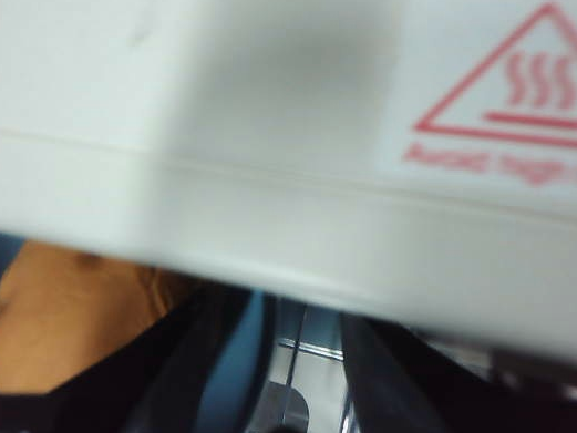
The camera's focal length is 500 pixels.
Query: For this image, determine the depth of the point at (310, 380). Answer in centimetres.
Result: 25.1 cm
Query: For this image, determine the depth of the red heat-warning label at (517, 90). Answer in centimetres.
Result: 5.5 cm
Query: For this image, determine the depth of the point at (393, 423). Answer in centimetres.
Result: 9.3 cm
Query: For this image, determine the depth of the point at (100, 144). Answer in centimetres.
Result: 6.4 cm
